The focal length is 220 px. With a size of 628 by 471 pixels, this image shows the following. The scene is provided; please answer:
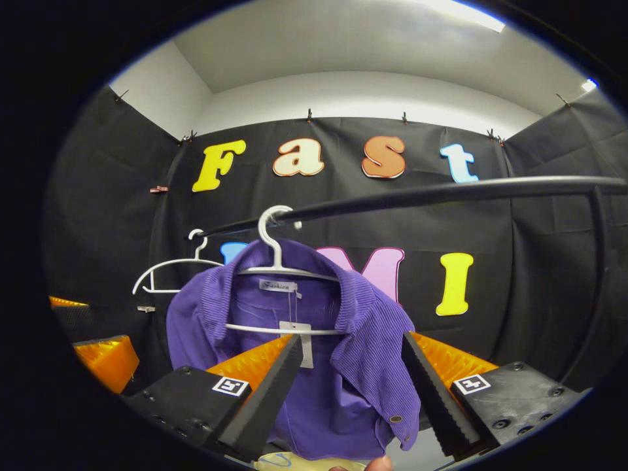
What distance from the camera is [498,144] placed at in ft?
2.655

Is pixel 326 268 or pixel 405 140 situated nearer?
pixel 326 268

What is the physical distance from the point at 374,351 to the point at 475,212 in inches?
35.50

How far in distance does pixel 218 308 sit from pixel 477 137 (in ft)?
4.846

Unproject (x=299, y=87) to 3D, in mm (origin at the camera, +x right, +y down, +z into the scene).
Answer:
(-175, -1240, 1189)

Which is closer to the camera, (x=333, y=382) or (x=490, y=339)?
(x=333, y=382)

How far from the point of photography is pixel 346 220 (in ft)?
2.763

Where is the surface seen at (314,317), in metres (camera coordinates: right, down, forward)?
(-0.003, 0.136, 0.287)

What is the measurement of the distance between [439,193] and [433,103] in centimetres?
164.5

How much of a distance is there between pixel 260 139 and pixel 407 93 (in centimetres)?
119.1

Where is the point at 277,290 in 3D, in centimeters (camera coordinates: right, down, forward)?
(-5.5, 9.0, 29.6)

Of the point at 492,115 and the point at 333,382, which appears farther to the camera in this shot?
the point at 492,115

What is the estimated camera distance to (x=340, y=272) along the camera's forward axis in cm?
25.5

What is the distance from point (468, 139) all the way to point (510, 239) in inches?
27.12

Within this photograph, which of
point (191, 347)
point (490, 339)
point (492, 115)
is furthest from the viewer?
point (492, 115)

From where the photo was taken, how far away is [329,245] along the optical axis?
2.744 ft

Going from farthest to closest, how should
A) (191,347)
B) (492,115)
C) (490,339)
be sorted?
(492,115)
(490,339)
(191,347)

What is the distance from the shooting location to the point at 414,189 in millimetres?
164

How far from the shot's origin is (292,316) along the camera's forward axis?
29.3 centimetres

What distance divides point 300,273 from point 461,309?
0.849 meters

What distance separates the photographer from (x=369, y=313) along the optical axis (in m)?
0.261

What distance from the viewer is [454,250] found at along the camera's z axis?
29.80 inches

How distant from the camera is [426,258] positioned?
0.771 metres
